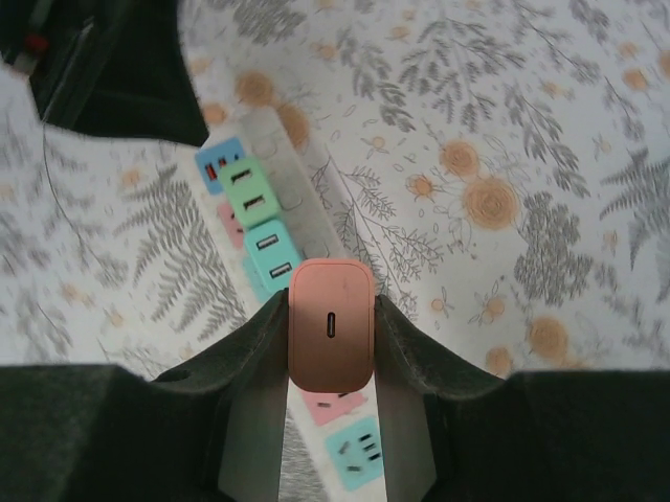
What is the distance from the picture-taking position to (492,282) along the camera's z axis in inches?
11.91

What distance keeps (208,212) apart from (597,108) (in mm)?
314

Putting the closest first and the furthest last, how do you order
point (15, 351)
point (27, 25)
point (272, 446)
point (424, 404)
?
point (424, 404), point (272, 446), point (27, 25), point (15, 351)

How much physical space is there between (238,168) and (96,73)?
9.1 centimetres

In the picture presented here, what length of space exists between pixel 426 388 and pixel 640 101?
0.38 metres

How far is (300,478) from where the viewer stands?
27.8 centimetres

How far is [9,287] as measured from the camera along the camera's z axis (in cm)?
30.4

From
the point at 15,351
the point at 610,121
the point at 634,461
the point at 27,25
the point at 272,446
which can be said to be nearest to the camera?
the point at 634,461

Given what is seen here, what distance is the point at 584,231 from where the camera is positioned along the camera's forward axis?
1.015 feet

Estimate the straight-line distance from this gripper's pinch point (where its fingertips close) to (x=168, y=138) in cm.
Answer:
13.7

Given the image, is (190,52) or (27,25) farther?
(190,52)

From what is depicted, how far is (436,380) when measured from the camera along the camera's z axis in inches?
2.82

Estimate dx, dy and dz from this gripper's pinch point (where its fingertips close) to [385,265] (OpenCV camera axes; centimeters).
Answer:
(3.8, -0.7, 15.6)

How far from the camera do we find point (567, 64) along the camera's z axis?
1.101 feet

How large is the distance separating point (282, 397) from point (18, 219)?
307 mm

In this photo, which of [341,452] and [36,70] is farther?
[341,452]

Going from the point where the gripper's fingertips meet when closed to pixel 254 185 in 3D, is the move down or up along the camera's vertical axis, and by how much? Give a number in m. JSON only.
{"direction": "up", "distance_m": 0.056}

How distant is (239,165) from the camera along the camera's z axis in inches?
9.46

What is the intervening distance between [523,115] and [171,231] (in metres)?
0.29

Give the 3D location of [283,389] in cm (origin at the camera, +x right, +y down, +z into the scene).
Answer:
(-1.6, 4.2, 12.4)

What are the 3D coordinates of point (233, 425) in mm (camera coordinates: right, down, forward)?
(-17, 29, 67)

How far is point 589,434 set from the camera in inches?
1.25

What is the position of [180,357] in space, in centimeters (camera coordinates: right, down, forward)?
(-11.2, 7.7, 29.4)

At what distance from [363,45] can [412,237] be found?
16.7 cm

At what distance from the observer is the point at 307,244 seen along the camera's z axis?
0.28 m

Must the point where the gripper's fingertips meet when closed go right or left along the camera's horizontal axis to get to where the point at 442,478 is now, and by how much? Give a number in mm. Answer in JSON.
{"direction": "right", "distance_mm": 17}
